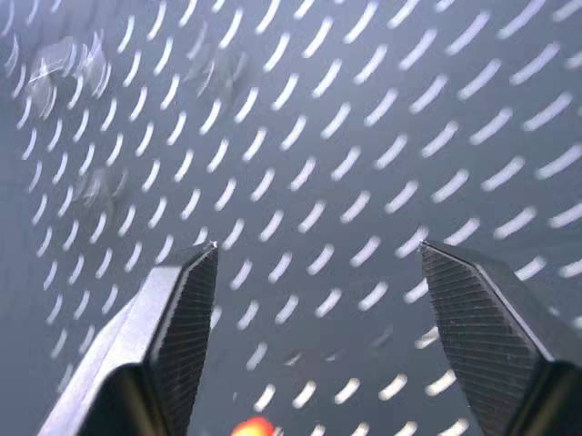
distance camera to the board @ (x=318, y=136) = 6.6 in
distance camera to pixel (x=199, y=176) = 7.2 in
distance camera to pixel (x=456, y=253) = 3.4 in
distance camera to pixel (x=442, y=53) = 6.1 in
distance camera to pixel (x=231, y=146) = 7.1 in
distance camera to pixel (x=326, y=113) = 6.6 in
